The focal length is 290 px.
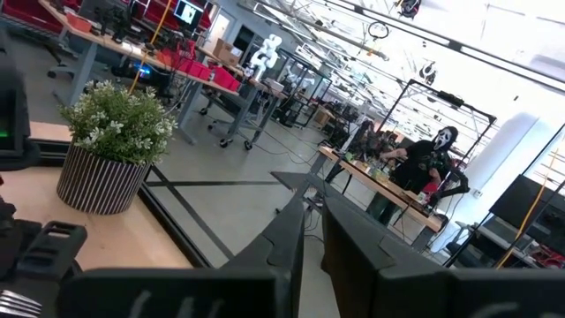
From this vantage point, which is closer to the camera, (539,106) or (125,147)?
(125,147)

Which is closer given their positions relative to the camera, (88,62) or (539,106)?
(88,62)

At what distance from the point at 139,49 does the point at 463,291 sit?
10.315ft

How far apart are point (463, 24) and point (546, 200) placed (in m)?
2.75

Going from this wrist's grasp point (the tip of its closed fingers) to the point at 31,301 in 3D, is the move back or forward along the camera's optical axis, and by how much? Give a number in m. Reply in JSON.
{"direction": "forward", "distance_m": 0.217}

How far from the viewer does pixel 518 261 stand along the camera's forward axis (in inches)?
92.50

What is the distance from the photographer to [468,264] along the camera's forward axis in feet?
8.96

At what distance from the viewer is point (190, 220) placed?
216.9 cm

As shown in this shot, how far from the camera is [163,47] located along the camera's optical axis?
293.4 centimetres

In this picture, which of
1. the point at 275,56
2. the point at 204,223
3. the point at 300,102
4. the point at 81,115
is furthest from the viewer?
the point at 300,102

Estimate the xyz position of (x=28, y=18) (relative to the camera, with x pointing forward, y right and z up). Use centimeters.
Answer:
(353.5, -321.0, 178.4)

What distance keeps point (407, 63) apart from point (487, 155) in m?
1.95

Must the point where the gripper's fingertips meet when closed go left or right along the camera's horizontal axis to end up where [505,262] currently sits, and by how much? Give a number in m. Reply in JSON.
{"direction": "right", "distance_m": 1.850}

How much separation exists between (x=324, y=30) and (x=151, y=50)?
11.465 feet

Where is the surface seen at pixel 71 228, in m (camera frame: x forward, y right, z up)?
(0.285, -0.215, -0.070)

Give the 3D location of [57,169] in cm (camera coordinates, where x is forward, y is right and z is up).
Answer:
(55.2, -44.5, -1.8)

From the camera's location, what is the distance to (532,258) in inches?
96.92

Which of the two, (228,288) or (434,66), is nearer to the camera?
(228,288)

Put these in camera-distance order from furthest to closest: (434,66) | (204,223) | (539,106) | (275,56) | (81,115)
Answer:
(434,66)
(539,106)
(275,56)
(204,223)
(81,115)

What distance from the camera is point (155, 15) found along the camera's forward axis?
3341 millimetres

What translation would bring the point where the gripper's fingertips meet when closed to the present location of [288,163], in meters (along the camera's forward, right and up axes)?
(4.808, 0.071, -0.051)

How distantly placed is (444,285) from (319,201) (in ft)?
10.75

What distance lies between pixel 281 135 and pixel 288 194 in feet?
6.81

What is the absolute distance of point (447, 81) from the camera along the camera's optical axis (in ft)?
14.88

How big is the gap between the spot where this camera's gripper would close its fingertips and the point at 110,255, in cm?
45.5

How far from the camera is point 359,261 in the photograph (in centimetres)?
6.6

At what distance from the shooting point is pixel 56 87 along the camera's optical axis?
2.88 meters
